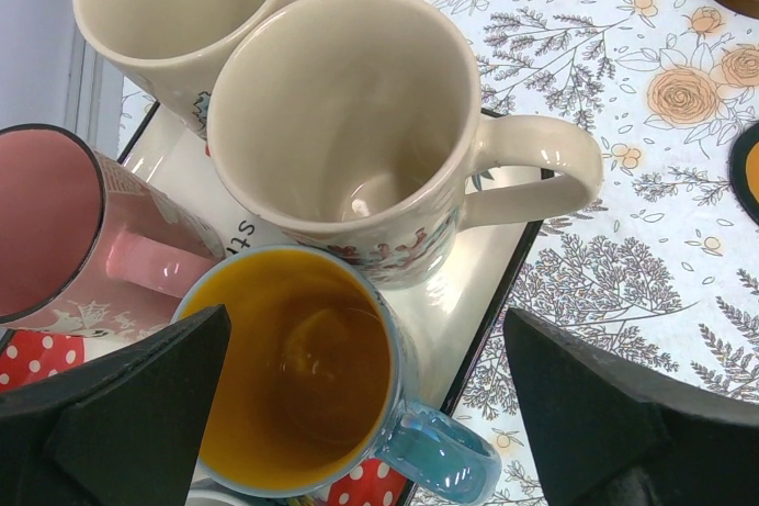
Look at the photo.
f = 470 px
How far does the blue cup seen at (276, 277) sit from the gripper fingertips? It's 6.2 centimetres.
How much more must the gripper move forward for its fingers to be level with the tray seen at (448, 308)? 6.9 centimetres or so.
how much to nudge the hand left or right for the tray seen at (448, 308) Something like 4.6 centimetres to the right.
